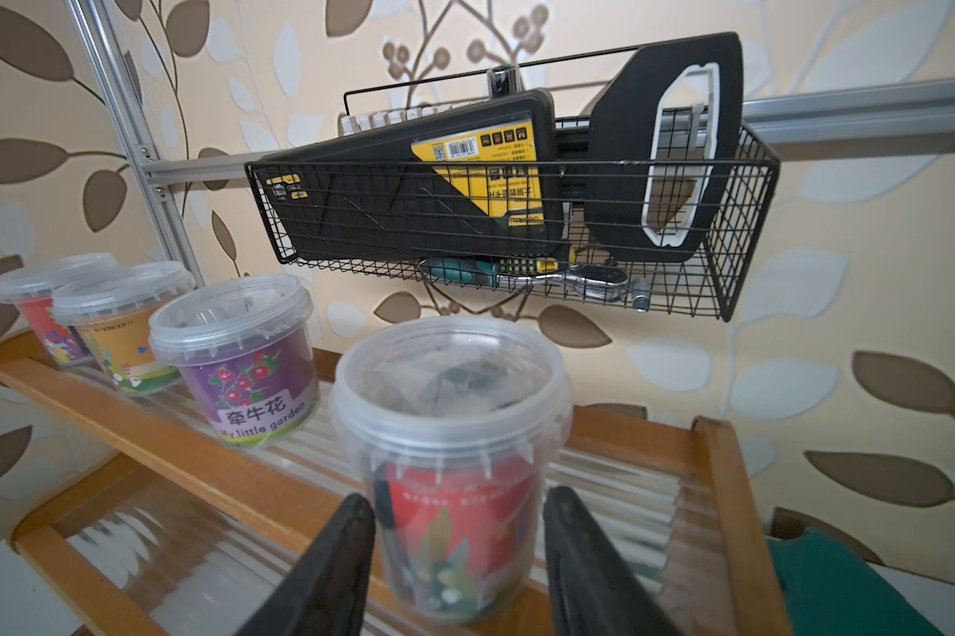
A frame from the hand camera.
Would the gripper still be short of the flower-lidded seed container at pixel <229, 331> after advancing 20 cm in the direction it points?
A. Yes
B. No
B. No

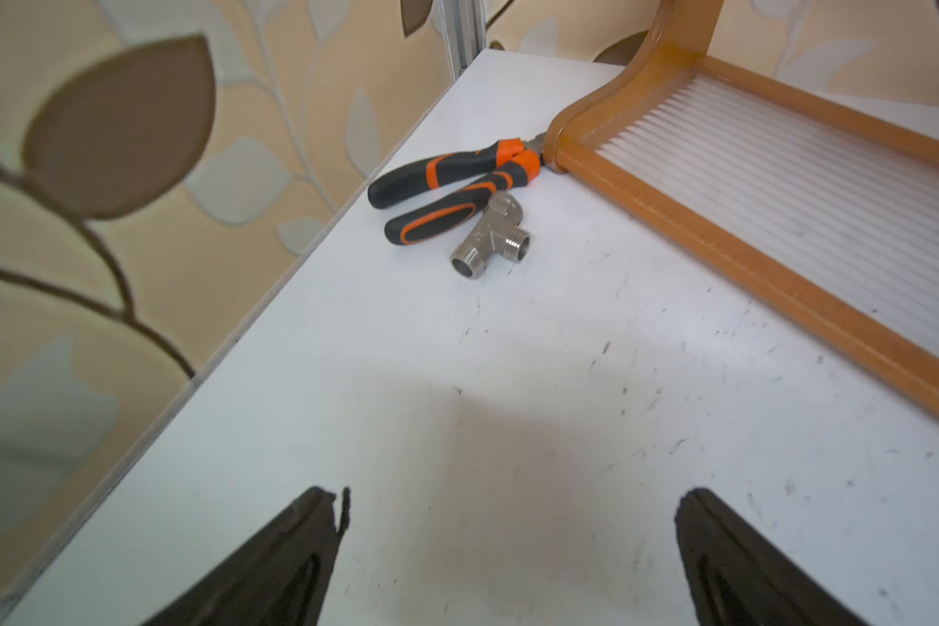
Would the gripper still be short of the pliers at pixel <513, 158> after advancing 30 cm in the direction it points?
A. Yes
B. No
B. No

